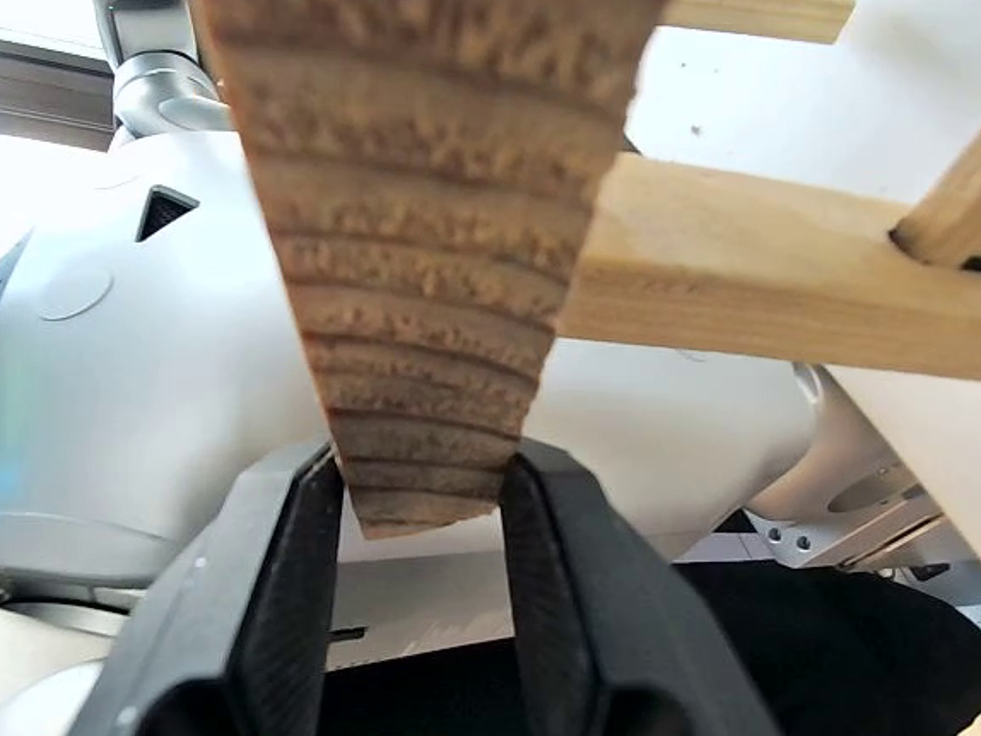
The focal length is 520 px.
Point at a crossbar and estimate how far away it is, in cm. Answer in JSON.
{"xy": [757, 268], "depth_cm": 8.4}
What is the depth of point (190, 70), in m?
0.33
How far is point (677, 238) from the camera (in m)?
0.08
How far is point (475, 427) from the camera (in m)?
0.08
